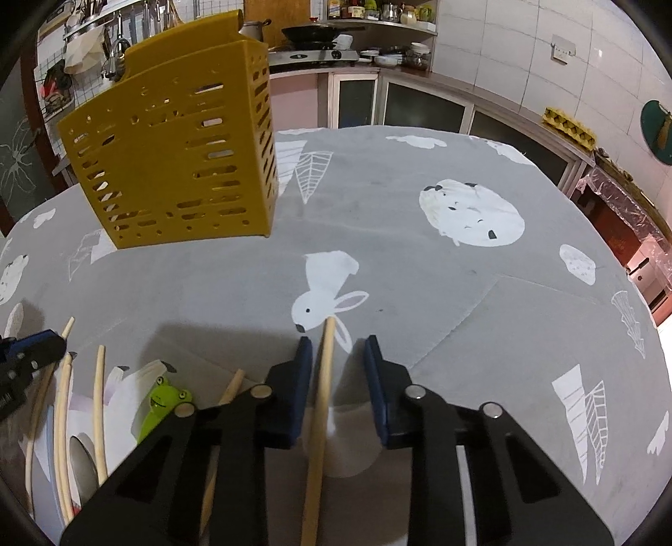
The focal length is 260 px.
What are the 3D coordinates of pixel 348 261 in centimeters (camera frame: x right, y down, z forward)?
(0.7, -0.9, 16.1)

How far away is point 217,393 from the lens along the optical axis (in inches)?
4.24

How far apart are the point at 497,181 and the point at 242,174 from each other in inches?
10.66

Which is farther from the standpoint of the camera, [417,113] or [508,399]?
[417,113]

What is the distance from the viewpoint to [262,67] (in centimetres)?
12.1

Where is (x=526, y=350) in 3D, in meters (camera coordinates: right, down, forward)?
(0.117, 0.046, 0.122)

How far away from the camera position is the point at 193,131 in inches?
4.44

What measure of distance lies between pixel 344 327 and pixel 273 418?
7.0 centimetres

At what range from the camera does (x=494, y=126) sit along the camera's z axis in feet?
2.64

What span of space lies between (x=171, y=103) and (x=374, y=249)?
15.6cm

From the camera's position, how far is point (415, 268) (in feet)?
0.52

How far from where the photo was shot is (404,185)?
0.712ft

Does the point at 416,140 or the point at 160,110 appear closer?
the point at 160,110

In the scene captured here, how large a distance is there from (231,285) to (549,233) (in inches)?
11.45

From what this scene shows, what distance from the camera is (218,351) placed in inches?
4.77

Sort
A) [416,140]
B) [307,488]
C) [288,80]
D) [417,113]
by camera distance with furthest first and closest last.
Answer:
[417,113] → [288,80] → [416,140] → [307,488]

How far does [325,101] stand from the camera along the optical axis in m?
1.03

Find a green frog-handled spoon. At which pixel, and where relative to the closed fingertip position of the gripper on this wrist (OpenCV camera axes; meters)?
(161,403), offset (-0.082, 0.022, -0.041)
